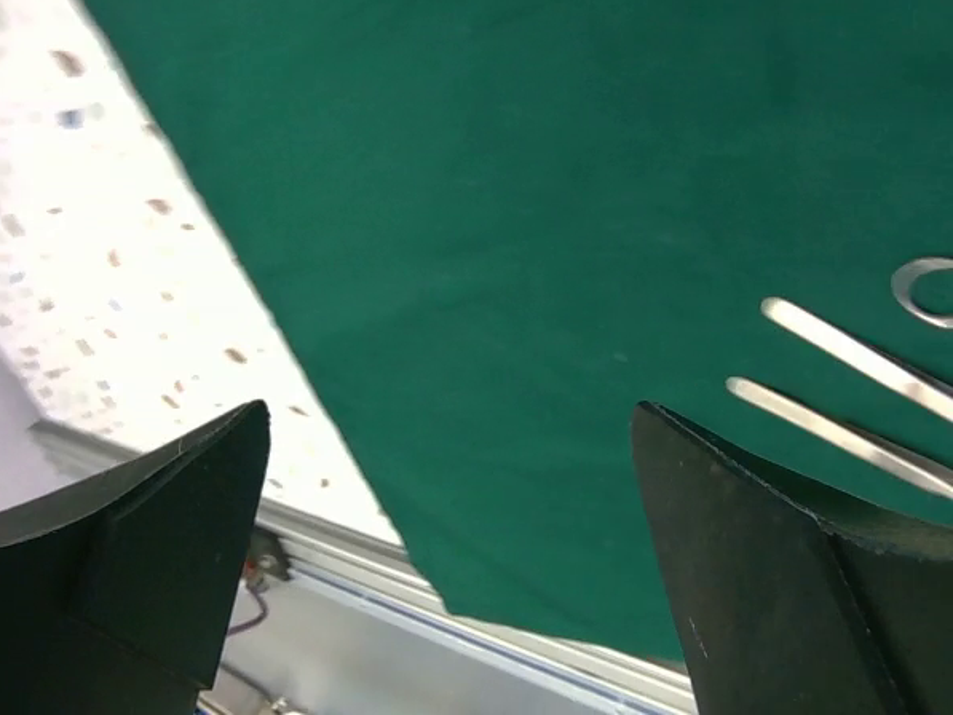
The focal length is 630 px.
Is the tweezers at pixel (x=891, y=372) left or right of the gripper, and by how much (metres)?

About 0.162 m right.

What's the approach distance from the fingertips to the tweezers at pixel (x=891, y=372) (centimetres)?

The tweezers at pixel (x=891, y=372): 5.6 cm.

